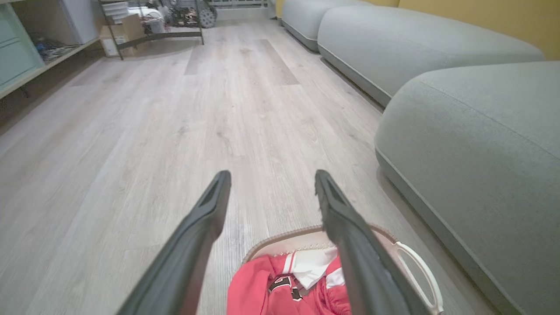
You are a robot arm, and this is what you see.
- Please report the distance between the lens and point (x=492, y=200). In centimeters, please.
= 35.0
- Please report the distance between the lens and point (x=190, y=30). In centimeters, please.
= 262.6
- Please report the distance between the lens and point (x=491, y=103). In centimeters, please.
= 38.3
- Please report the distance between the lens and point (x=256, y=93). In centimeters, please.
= 122.2
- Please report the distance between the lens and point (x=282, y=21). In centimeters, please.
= 261.3
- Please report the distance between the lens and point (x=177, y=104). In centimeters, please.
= 112.5
